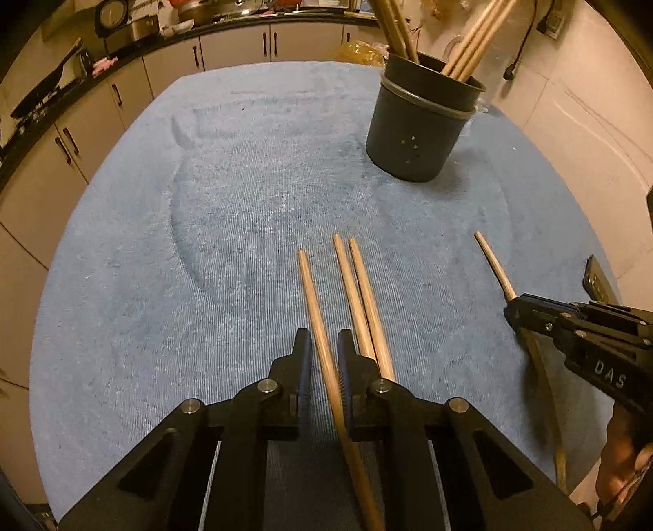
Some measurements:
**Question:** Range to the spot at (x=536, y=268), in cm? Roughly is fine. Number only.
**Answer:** 16

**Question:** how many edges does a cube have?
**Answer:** 12 edges

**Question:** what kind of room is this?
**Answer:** a kitchen

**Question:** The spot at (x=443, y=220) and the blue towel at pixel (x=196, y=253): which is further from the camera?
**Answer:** spot at (x=443, y=220)

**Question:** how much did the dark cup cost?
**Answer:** Can't tell the price of the cup from a photo.

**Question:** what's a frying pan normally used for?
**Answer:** frying food on a stove

